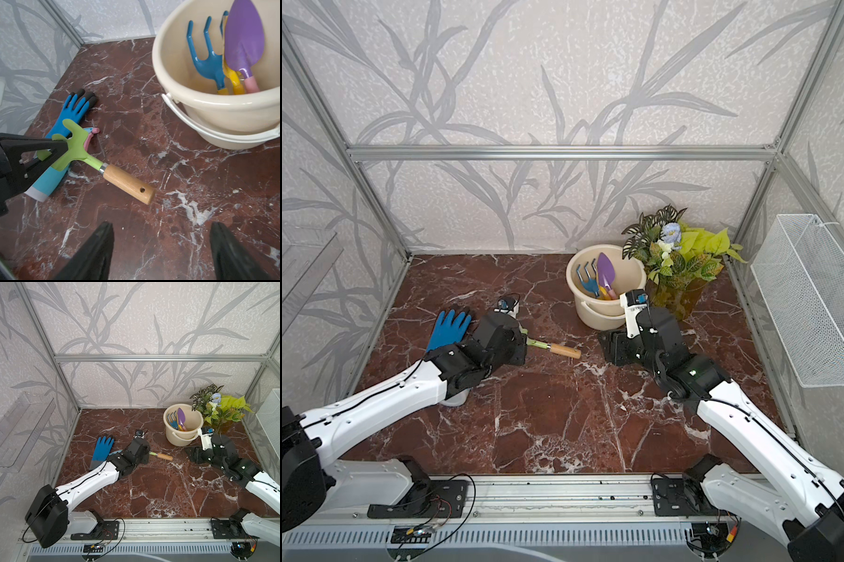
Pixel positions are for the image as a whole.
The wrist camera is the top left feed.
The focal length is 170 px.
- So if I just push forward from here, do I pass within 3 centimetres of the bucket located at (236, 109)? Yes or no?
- No
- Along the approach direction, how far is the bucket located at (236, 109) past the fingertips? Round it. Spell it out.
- Nine centimetres
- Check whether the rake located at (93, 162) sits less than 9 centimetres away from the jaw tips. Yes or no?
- No
